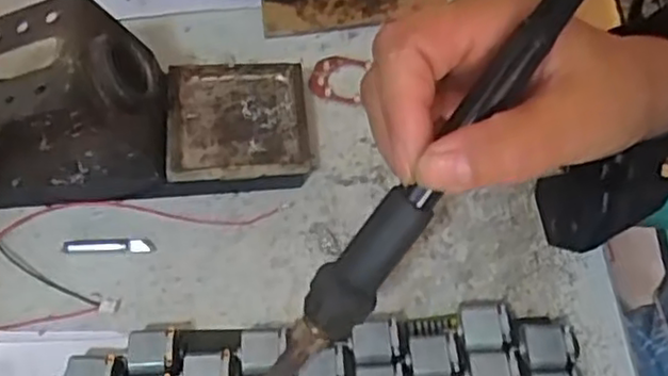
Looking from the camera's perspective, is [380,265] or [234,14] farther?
[234,14]

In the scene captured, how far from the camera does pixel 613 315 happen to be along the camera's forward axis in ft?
1.056

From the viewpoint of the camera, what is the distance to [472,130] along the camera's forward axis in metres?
0.217

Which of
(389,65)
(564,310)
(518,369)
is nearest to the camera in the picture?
(389,65)

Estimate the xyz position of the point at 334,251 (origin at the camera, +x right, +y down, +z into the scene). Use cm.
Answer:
(0.0, 3.0, 33.4)

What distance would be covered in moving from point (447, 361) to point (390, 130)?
11.3 centimetres

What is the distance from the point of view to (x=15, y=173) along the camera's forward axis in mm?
346

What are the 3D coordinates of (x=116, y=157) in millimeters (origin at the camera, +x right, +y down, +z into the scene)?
(-110, -16, 352)

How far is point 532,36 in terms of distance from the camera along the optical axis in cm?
22.2

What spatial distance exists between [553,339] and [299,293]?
0.360 ft

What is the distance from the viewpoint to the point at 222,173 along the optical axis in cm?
33.4

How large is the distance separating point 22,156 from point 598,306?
0.285 metres

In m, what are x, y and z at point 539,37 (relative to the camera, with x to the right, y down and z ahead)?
(0.063, -0.046, 0.221)

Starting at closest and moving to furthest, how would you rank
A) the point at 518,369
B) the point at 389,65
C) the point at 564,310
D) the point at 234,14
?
1. the point at 389,65
2. the point at 518,369
3. the point at 564,310
4. the point at 234,14

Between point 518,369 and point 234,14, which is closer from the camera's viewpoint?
point 518,369

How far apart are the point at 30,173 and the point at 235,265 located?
0.384ft

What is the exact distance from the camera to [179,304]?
1.037ft

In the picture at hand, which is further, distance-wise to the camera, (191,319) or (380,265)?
(191,319)

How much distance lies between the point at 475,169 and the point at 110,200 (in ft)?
0.644

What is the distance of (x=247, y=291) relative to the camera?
320mm

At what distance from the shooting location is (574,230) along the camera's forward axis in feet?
0.994

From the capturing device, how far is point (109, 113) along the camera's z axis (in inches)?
11.77

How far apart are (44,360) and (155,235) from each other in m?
0.073
